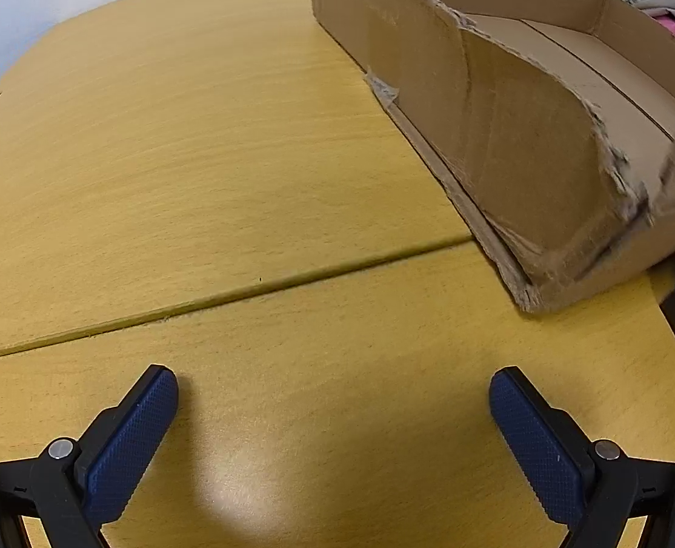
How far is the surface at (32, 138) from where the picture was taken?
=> Approximately 0.204 metres
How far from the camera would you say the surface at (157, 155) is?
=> Approximately 0.181 metres
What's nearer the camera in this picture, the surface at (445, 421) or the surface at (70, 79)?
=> The surface at (445, 421)
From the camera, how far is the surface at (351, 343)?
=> Approximately 0.125 metres
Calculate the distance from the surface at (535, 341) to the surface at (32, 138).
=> Approximately 0.348 metres
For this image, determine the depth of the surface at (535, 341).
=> Approximately 0.124 metres
